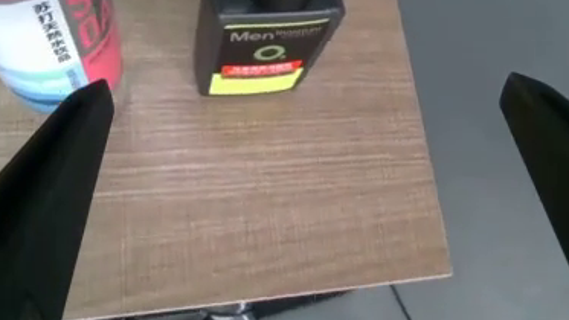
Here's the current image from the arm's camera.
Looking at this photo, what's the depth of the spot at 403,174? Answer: 0.325 meters
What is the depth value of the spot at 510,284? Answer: 1.130 meters
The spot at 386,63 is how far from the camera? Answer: 0.341 meters
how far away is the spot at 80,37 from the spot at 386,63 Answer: 0.217 meters
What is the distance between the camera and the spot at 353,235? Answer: 0.309 meters
